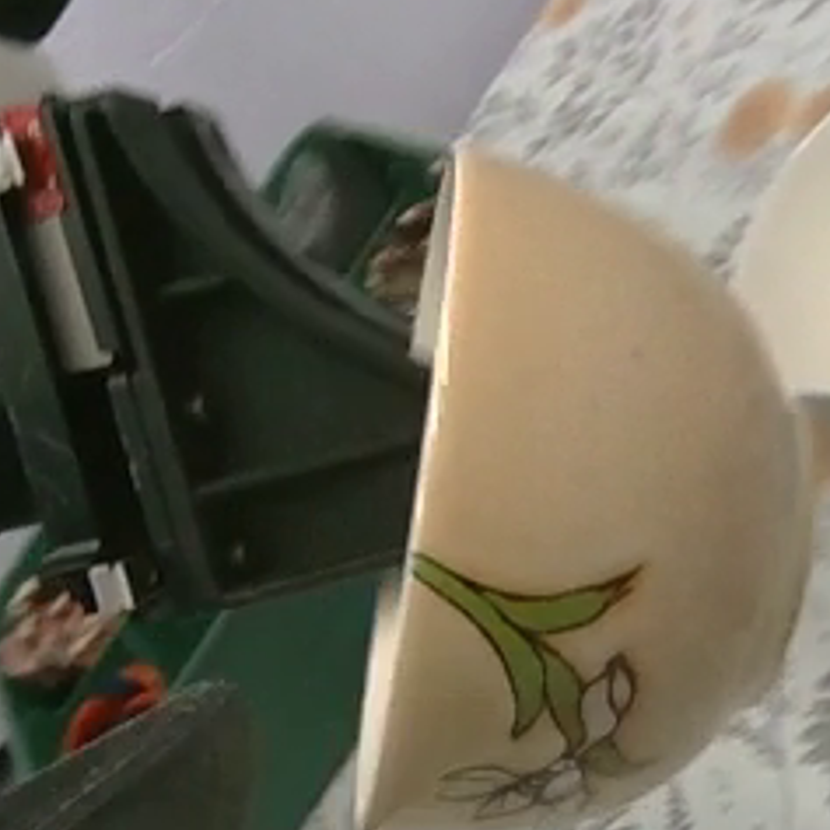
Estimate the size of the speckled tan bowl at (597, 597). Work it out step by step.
Actual span ≈ 9.0 cm
Opposite edges: (561, 814), (643, 224)
Span in pixels = √((643 − 561)² + (814 − 224)²) = 596 px
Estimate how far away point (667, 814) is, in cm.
42.1
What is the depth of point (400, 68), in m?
0.77
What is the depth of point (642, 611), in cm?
19.4
